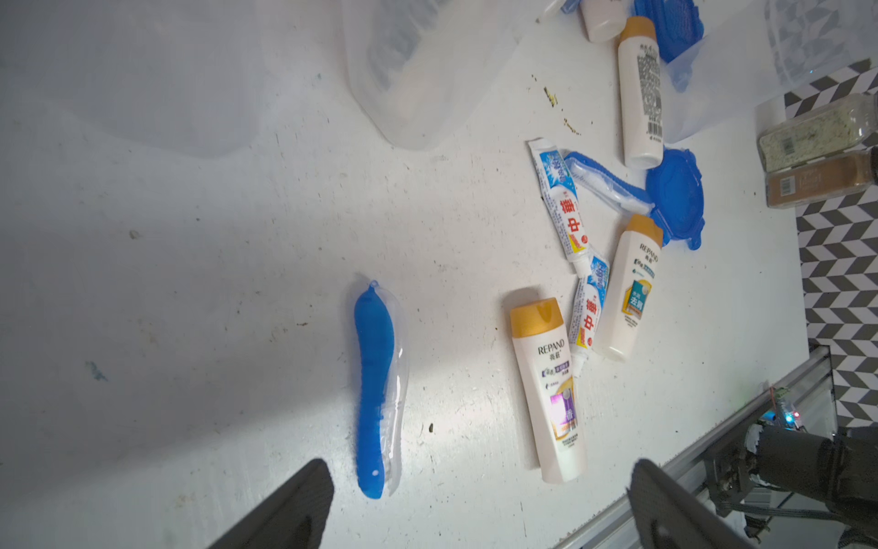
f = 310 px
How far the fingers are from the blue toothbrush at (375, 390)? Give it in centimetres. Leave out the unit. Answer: 8.9
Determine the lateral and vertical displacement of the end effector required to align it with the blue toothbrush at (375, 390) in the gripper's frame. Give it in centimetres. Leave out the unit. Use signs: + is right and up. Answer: [-5.0, -3.2]
